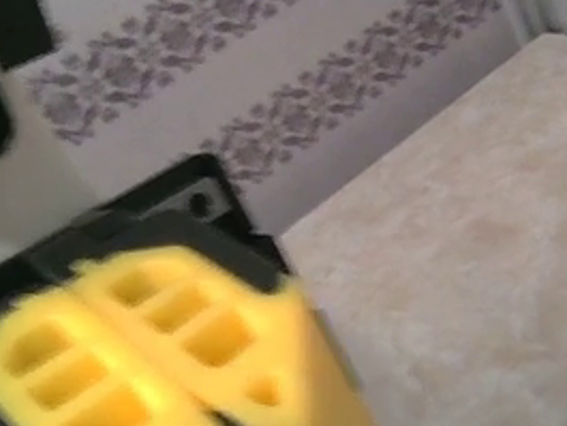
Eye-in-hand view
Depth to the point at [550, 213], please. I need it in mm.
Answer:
631mm
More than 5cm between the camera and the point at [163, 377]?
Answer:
yes
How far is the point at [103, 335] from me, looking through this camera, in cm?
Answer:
13.5cm
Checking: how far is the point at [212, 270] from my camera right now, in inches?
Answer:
5.6in
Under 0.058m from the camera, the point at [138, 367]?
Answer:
no
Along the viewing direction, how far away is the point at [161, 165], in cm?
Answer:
81.3cm
